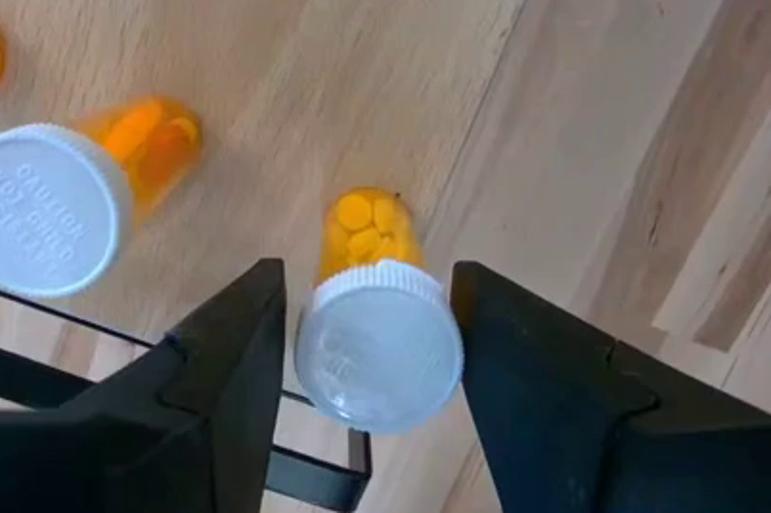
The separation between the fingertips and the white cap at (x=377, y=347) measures 0.8 inches.
